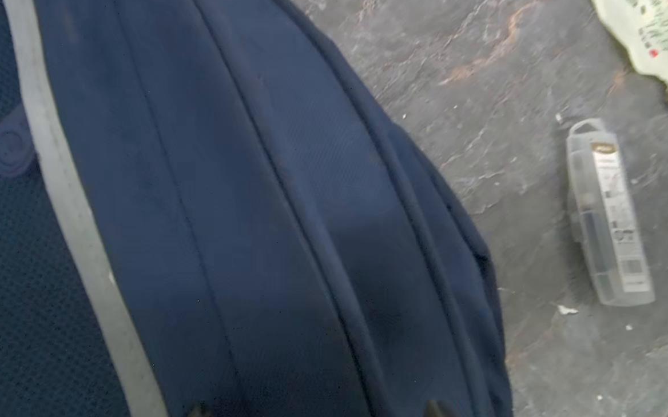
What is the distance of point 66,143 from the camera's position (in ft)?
0.347

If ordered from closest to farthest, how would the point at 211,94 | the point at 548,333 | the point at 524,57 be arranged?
the point at 211,94 → the point at 548,333 → the point at 524,57

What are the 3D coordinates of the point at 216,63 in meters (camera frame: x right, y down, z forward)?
(-0.032, -0.037, 0.102)

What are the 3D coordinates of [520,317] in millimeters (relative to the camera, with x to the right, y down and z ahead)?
(135, 74, 286)

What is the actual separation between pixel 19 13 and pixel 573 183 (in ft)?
1.156

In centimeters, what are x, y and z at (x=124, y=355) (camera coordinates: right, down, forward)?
(-5.7, 3.7, 10.2)

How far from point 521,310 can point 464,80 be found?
0.575ft

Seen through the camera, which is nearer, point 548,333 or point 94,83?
point 94,83

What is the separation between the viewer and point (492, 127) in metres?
0.318

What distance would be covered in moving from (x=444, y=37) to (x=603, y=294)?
0.739 feet

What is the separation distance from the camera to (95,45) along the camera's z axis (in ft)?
0.356

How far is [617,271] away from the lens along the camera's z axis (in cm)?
29.1

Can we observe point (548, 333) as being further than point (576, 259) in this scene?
No

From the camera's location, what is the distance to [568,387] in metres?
0.283

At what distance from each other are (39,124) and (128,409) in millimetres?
79

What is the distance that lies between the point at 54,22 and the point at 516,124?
0.319m

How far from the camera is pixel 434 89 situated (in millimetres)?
313

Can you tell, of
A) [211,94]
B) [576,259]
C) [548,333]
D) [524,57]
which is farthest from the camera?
[524,57]

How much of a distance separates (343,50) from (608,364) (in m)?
0.298

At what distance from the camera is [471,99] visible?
320mm

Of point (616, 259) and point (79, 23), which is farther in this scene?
point (616, 259)

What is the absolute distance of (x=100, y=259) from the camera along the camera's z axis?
104 mm

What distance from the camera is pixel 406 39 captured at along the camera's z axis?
0.318m
